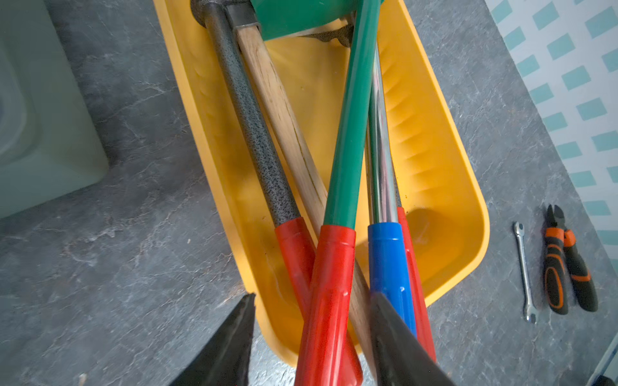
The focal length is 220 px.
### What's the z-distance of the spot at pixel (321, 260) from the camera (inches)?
5.2 inches

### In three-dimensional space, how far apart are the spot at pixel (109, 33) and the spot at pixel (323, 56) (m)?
0.231 meters

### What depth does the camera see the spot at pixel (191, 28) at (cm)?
22.4 centimeters

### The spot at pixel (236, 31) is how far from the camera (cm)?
22.2 centimeters

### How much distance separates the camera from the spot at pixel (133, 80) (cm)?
21.8 centimeters

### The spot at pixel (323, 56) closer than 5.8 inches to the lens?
No

